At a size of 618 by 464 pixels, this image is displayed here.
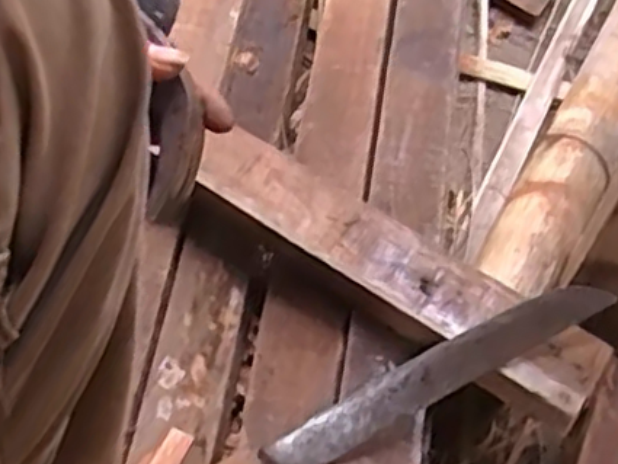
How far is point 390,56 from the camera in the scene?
74.8cm

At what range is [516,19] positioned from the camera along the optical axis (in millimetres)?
906

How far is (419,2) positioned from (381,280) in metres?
0.307

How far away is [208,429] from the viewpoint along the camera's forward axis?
59.8 cm

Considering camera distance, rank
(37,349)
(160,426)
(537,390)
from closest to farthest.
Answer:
(37,349) → (537,390) → (160,426)

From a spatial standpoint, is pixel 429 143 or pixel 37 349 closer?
pixel 37 349

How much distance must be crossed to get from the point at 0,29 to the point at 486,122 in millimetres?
708

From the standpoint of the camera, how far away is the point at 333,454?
547 mm

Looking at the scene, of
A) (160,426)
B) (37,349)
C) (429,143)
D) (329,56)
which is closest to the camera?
(37,349)

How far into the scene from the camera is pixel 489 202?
740 mm

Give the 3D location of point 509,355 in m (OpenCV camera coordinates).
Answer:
(0.125, 0.076, 0.537)

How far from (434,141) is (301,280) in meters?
0.156

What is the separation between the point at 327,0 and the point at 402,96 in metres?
0.150

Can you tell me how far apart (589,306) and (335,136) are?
274 mm

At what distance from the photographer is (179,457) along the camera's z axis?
0.587 metres

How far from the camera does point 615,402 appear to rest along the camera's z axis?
0.607 meters

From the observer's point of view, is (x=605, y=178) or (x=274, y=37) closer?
(x=605, y=178)

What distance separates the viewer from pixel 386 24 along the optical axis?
0.764m

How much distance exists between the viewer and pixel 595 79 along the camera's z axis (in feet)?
2.467

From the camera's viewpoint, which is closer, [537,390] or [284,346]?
[537,390]

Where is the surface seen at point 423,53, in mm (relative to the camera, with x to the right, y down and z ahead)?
(100, -155, 742)

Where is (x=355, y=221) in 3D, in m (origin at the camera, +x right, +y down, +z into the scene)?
(0.033, -0.007, 0.606)

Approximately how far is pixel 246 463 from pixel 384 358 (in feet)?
0.381
